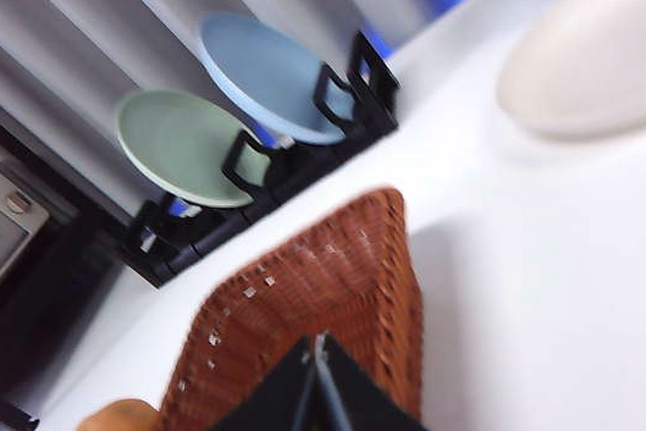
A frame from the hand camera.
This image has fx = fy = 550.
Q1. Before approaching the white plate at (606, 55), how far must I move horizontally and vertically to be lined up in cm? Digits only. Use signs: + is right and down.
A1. 21.4, -5.4

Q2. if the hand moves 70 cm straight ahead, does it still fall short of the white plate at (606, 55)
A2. nope

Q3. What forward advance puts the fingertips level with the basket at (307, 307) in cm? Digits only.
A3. 28.2

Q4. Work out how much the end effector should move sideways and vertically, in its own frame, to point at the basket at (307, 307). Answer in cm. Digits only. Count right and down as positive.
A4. -0.8, 13.2

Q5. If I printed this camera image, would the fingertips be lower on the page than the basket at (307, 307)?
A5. yep

